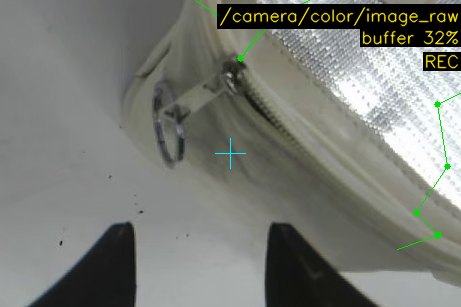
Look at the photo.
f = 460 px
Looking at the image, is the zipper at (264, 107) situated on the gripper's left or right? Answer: right
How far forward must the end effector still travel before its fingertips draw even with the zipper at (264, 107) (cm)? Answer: ~2.5 cm
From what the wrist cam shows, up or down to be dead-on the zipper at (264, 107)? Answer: up
